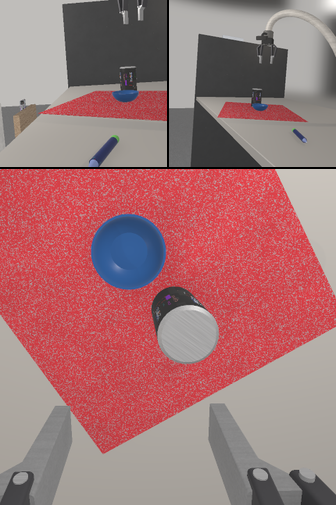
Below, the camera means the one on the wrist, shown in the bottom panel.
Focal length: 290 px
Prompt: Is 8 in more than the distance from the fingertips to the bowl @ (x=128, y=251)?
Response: No.

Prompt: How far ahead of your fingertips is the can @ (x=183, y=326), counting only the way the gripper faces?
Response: About 16.7 cm along the axis.

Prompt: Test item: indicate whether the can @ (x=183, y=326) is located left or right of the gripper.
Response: Pretty sure it's right.

